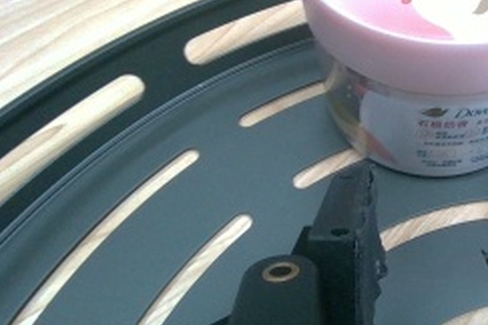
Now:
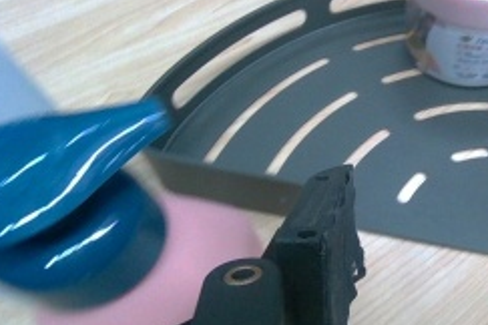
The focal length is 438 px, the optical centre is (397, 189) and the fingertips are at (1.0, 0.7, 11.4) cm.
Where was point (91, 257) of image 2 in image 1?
out of view
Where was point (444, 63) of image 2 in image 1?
[400, 148]
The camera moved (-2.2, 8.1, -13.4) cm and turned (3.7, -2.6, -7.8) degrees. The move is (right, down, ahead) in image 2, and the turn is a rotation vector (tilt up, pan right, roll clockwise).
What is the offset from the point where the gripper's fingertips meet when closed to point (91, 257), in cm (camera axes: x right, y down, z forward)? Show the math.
Match in image 1: out of view, so can't triangulate
Depth ~ 11.0 cm
Right of the camera = (x - centre x) * depth / focal length = (91 - 397) * 11.0 / 438 = -7.7 cm
Down from the camera = (y - centre y) * depth / focal length = (257 - 189) * 11.0 / 438 = 1.7 cm
From the fingertips = (right, down, depth) - fingertips = (-7.7, 1.7, 11.0) - (1.0, 0.7, 11.4) = (-8.7, 1.0, -0.4) cm
Between the fingers? no
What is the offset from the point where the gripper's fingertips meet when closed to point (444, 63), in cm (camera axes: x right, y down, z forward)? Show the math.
Match in image 1: (400, 148)
Lens distortion: small
With the camera's turn undone = (400, 148) rotated by (-3.7, 2.6, 7.8) degrees = (423, 178)
Disparity in y = 178 - 63 = 115 px
Pixels from centre = 178 - 189 = -11 px
Depth = (focal length * move down - pixels from centre * move ahead) / disparity = (438 * 8.1 - (-11) * (-13.4)) / 115 = (3547.8 - 147.4) / 115 = 3400.4 / 115 = 29.6 cm
Right of the camera = (x - centre x) * depth / focal length = (444 - 397) * 29.6 / 438 = 3.2 cm
Down from the camera = (y - centre y) * depth / focal length = (63 - 189) * 29.6 / 438 = -8.5 cm
From the fingertips = (right, down, depth) - fingertips = (3.2, -8.5, 29.6) - (1.0, 0.7, 11.4) = (2.2, -9.2, 18.2) cm
Between the fingers? no
